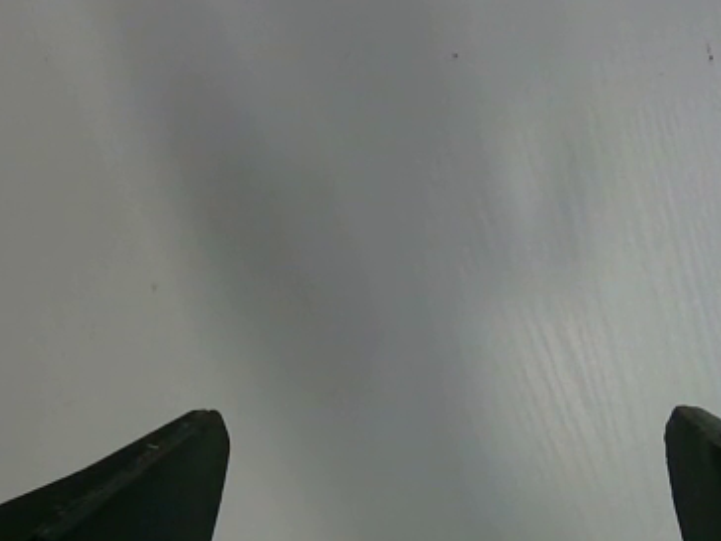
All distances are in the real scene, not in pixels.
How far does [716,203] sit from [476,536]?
15.6 cm

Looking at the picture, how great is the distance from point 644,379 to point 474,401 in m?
0.064

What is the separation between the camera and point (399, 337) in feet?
0.942

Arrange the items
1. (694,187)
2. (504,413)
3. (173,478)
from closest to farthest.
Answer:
(173,478) < (694,187) < (504,413)

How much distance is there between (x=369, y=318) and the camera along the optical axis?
0.287m

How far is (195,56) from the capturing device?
27.7cm

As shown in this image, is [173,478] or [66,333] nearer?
[173,478]

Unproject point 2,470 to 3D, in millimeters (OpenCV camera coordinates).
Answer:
(-143, 81, 319)

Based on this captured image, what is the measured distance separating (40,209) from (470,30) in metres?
0.167

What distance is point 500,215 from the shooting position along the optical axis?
0.274 meters

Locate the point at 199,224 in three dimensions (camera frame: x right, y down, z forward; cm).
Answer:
(-5.8, -1.6, 28.9)

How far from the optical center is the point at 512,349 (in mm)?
282

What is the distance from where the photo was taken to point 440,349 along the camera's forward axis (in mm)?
286

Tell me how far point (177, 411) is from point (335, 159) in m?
0.115

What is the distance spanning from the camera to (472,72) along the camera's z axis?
0.266 m

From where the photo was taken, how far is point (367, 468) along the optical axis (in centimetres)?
29.9

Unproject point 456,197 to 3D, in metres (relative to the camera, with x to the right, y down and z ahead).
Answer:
(0.034, -0.026, 0.274)

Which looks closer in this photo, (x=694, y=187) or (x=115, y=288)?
(x=694, y=187)

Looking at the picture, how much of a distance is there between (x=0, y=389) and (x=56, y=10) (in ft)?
0.469

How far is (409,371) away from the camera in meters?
0.289

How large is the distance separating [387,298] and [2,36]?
16.0 centimetres

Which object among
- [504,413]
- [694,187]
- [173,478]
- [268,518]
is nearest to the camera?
[173,478]

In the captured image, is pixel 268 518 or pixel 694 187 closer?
pixel 694 187
